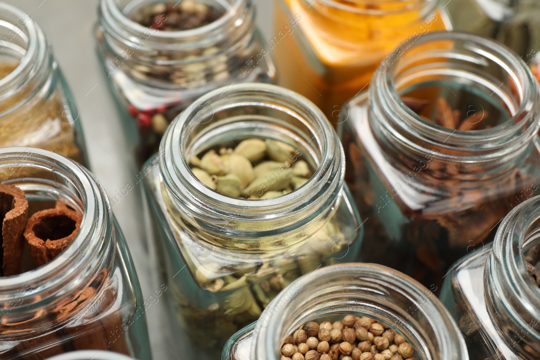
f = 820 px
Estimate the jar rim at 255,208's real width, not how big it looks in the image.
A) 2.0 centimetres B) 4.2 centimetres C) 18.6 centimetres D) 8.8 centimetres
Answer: B
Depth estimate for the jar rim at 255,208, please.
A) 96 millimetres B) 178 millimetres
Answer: B
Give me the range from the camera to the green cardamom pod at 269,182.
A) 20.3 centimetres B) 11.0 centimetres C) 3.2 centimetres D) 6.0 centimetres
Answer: A
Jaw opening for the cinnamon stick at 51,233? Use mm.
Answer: 14 millimetres
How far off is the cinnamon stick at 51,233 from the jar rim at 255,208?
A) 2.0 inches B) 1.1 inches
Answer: A
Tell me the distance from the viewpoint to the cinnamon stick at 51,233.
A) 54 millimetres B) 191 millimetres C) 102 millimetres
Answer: B
